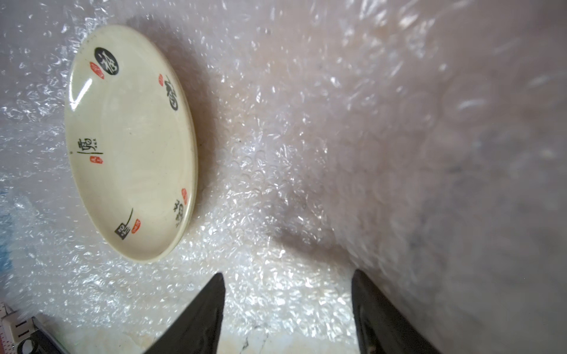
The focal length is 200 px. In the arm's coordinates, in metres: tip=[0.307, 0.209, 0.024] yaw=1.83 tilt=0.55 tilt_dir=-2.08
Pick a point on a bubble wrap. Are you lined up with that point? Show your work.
Bubble wrap: at (291, 184)
Where the gripper would land: (298, 268)
Offset right in the picture ≈ -0.004 m
Offset up in the picture ≈ 0.044 m
Picture right, in the arm's axes = (cos(yaw), sin(yaw)) = (cos(1.83), sin(1.83)) = (-0.256, 0.967)
Picture up, in the arm's axes = (-sin(yaw), cos(yaw)) = (-0.967, -0.256)
Move = offset right × picture right + offset up × picture up = -0.004 × (-0.256, 0.967) + 0.044 × (-0.967, -0.256) = (-0.042, -0.015) m
Target = tip + move = (0.307, 0.209) + (-0.042, -0.015) = (0.265, 0.194) m
Length of the move = √((-0.042)² + (-0.015)²) = 0.045 m
Lined up (within 0.02 m)? 0.045 ≥ 0.02, so no
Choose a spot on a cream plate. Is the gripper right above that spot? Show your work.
Cream plate: at (128, 144)
Where the gripper would land: (298, 268)
Offset right in the picture ≈ -0.146 m
Offset up in the picture ≈ 0.066 m
Picture right, in the arm's axes = (cos(yaw), sin(yaw)) = (cos(1.83), sin(1.83)) = (-0.256, 0.967)
Picture up, in the arm's axes = (-sin(yaw), cos(yaw)) = (-0.967, -0.256)
Move = offset right × picture right + offset up × picture up = -0.146 × (-0.256, 0.967) + 0.066 × (-0.967, -0.256) = (-0.026, -0.158) m
Target = tip + move = (0.307, 0.209) + (-0.026, -0.158) = (0.281, 0.051) m
Length of the move = √((-0.026)² + (-0.158)²) = 0.160 m
Lined up (within 0.02 m)? 0.160 ≥ 0.02, so no
